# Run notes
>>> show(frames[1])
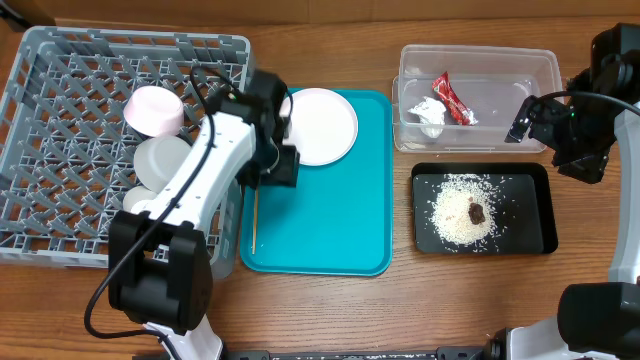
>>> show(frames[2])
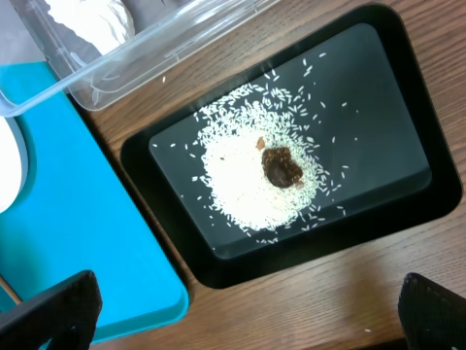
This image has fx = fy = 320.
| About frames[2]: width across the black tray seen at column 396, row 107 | 200 mm |
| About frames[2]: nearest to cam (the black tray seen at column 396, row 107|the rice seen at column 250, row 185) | The black tray |
